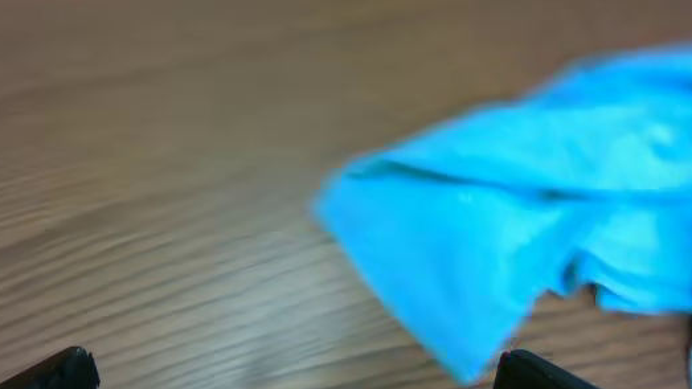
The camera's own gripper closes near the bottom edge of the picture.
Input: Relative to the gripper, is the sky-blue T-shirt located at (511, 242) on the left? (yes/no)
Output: No.
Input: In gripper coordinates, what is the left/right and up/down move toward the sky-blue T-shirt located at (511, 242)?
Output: 11.4 cm right and 3.7 cm down.
